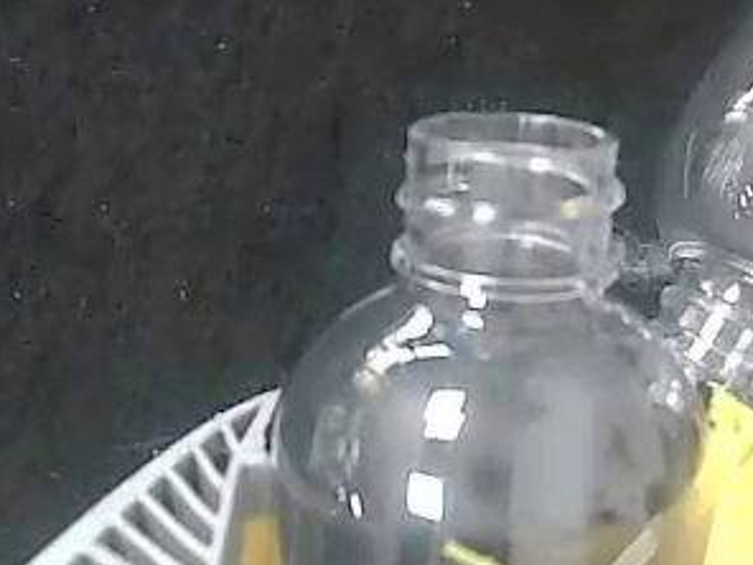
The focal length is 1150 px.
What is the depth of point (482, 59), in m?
0.183
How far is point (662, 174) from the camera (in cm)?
15.9
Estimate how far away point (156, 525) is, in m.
0.104
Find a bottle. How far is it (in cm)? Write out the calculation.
Location: (487, 408)
Edge pixels: (277, 500), (692, 507)
Size in pixels = sqrt((692 - 277)^2 + (507 - 500)^2) = 415 px
Real size ≈ 3.9 cm
Depth = focal length * real size / size in pixels = 1150 * 3.9 / 415 = 10.8 cm
